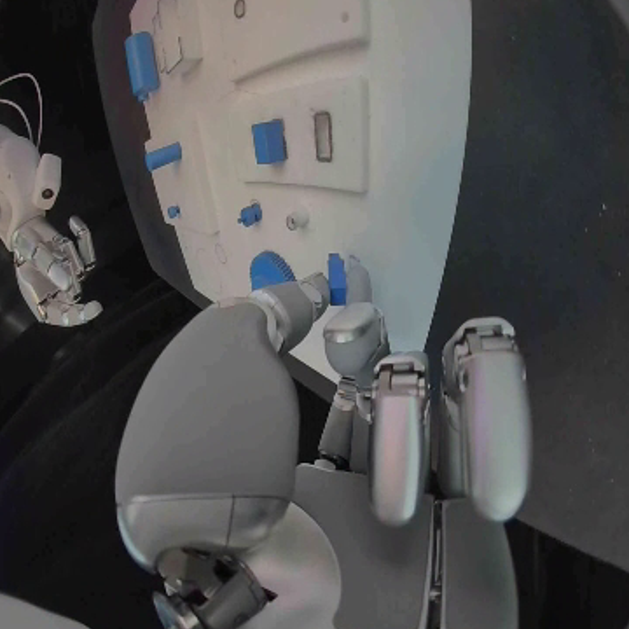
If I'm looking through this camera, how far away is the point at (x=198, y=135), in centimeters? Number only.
19.9

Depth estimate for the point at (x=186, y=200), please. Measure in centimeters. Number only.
25.3

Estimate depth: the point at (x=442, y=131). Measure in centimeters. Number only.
9.5

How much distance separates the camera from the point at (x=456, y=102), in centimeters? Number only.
8.4

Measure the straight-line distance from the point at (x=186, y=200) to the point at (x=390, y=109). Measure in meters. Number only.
0.246

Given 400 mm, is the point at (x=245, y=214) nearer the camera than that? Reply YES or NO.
YES.

